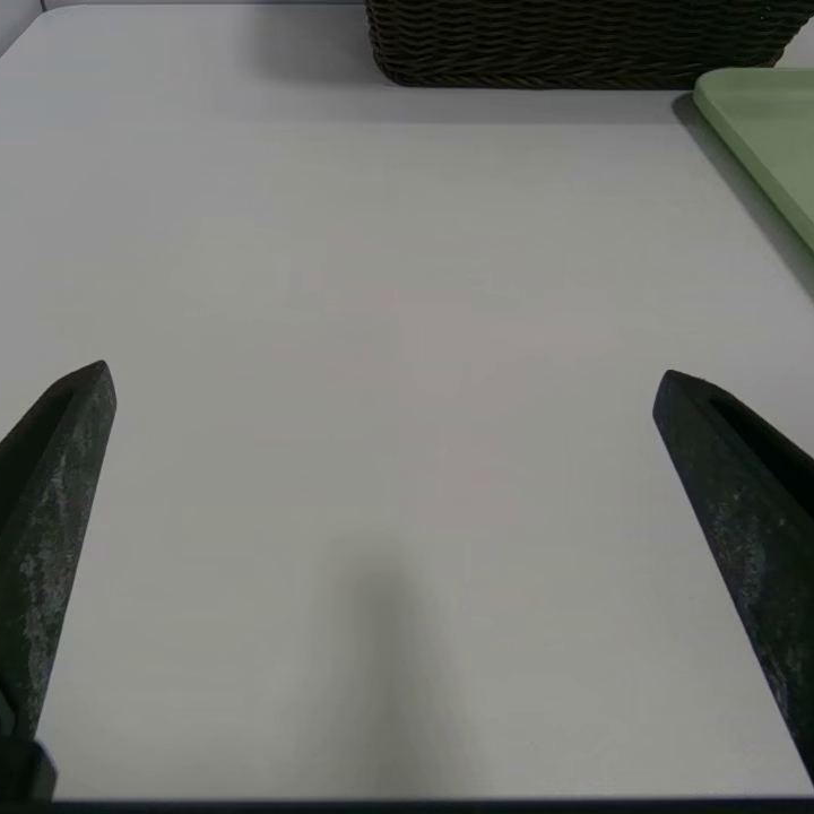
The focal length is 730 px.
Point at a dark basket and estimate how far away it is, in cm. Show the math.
Pixel: (576, 45)
Opposite edges: (371, 45), (786, 45)
Span in the image = 786 - 371 = 415 px
Actual span ≈ 23.5 cm
Distance = focal length · actual span / span in the image = 730 · 23.5 / 415 = 41.3 cm
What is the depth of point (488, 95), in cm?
43.2
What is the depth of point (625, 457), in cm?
23.1
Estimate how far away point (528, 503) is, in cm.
21.8
